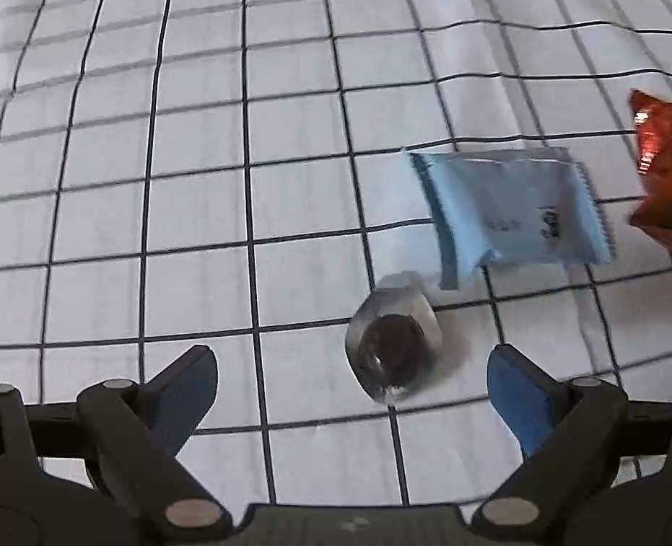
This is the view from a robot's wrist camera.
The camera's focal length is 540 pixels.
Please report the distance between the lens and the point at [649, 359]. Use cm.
About 19.6 centimetres.
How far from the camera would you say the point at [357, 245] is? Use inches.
About 8.6 inches.
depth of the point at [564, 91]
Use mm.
About 250 millimetres.
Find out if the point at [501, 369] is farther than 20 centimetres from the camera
No.
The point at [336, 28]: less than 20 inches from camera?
Yes.
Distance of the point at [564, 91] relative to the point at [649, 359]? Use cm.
About 14.2 centimetres.
